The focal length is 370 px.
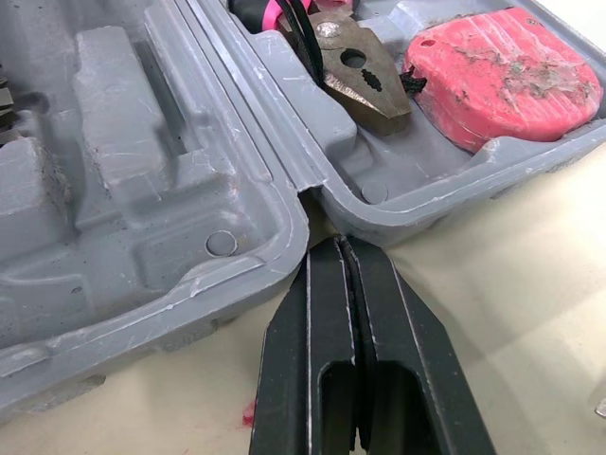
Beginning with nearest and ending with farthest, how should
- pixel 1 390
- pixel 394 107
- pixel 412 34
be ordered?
pixel 1 390 < pixel 394 107 < pixel 412 34

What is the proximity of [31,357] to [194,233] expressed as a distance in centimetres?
4.5

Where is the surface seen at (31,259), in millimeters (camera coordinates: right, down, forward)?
(-68, 8, 91)

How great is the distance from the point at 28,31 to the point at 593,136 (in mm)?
191

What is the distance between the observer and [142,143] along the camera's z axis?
97 mm

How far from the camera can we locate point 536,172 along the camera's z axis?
10.4 cm

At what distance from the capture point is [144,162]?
0.094m

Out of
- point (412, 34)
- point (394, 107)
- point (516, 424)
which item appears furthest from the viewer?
point (412, 34)

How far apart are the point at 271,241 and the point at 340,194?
22 millimetres

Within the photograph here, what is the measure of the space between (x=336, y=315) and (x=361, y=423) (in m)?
0.019

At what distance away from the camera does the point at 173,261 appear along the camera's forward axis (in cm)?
9.7

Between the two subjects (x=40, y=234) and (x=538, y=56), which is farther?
(x=538, y=56)

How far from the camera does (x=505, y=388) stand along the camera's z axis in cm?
9.0

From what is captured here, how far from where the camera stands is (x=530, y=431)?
0.281ft

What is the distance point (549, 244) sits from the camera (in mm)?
110

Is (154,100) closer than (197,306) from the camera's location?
No

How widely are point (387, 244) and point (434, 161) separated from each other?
0.115ft

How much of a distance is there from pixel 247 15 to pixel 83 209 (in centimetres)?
8.7

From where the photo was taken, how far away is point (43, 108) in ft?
0.377

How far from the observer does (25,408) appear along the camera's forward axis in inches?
2.75

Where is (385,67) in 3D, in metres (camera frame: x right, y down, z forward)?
(0.026, -0.051, 0.118)

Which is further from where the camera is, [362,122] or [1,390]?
[362,122]

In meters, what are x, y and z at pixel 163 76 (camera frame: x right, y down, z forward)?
(-0.046, -0.049, 0.121)
